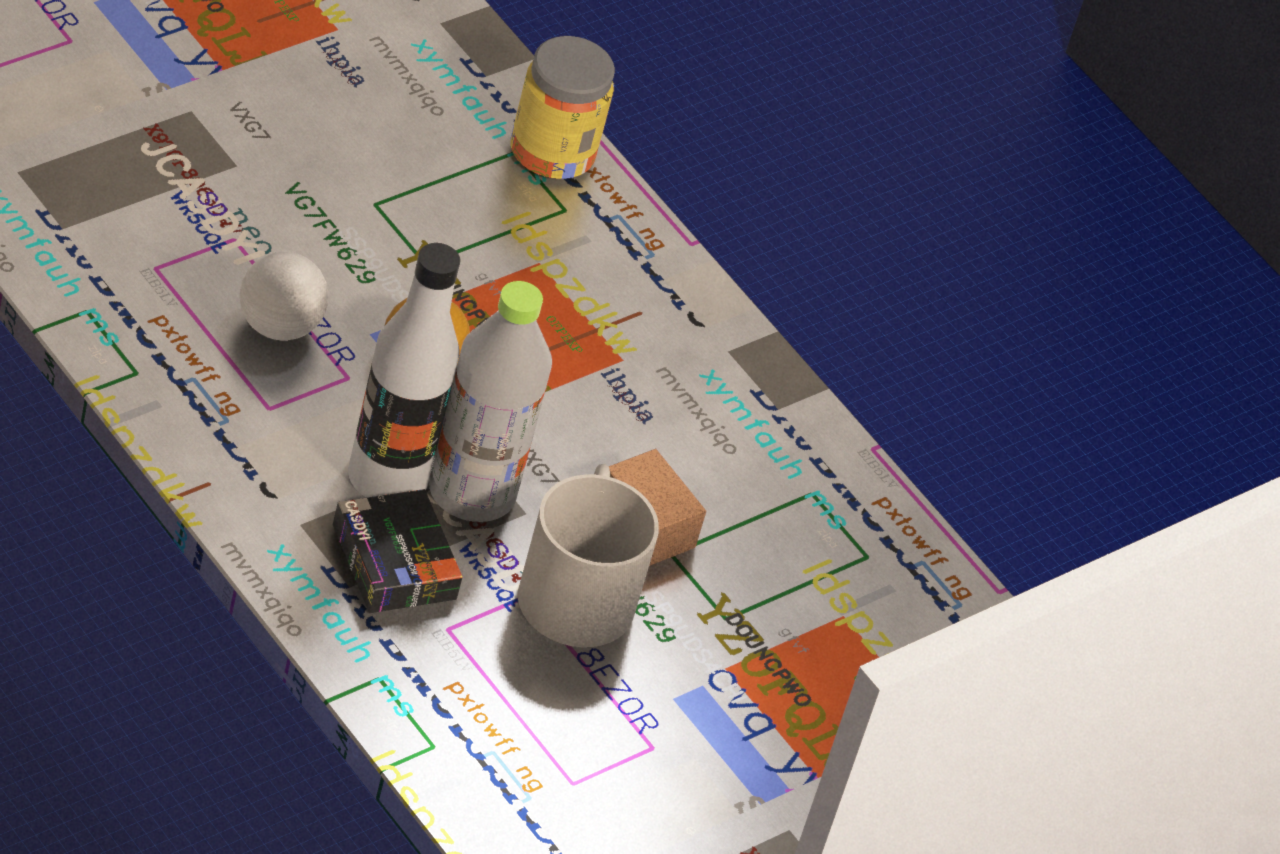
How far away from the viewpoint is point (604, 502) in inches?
150.10

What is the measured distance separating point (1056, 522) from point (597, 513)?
1512 mm

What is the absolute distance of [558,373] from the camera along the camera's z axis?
156.79 inches

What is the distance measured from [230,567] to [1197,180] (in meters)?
2.070

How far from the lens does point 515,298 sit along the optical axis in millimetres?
3736

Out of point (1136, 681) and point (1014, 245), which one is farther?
point (1014, 245)

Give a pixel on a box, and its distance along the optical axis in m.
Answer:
(397,551), 3.796 m

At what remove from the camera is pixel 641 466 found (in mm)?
3876

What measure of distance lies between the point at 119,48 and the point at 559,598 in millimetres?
651

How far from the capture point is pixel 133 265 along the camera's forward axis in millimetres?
3973

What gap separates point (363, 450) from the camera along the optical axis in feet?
12.582

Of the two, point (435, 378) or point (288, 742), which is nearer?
point (435, 378)

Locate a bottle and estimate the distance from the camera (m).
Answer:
(409, 383), 3.765 m

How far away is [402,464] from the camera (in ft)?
12.560

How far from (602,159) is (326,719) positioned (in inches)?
24.41

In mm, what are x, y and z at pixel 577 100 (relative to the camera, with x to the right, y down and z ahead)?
(-48, -251, 4057)

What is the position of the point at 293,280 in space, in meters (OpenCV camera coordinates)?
(-0.256, -0.108, 3.906)

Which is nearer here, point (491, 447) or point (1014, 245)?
point (491, 447)

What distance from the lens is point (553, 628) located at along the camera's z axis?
3.795 meters
